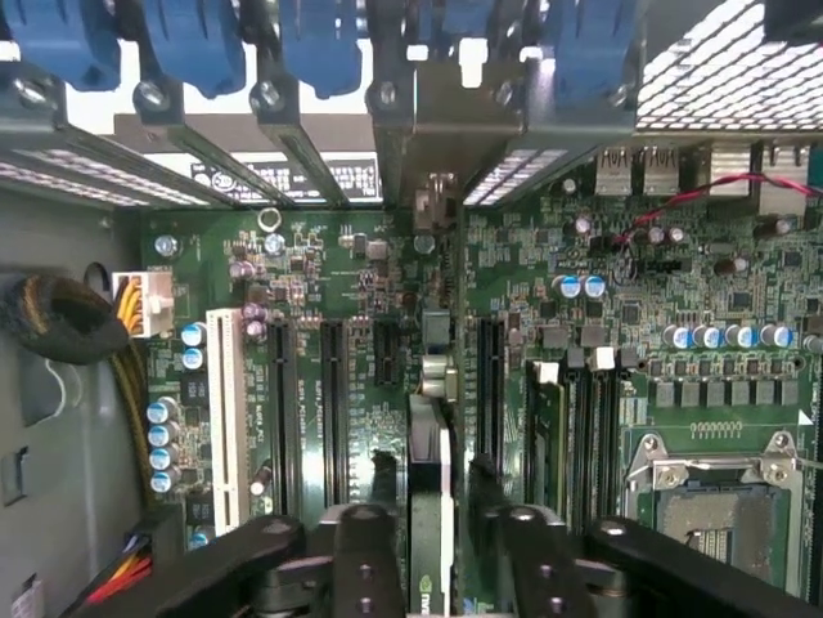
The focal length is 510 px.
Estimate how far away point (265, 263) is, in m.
0.197
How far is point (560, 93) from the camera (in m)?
0.086
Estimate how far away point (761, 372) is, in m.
0.206
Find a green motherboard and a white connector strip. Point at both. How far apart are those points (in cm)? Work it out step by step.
Green motherboard: pixel (593, 402), depth ≈ 20.2 cm
White connector strip: pixel (224, 322), depth ≈ 18.6 cm
Gap across the image ≈ 14.5 cm
Depth gap = 20.2 - 18.6 = 1.6 cm
Straight-line distance = √(gap across the image² + depth gap²) = √(14.5² + 1.6²) = 14.6 cm
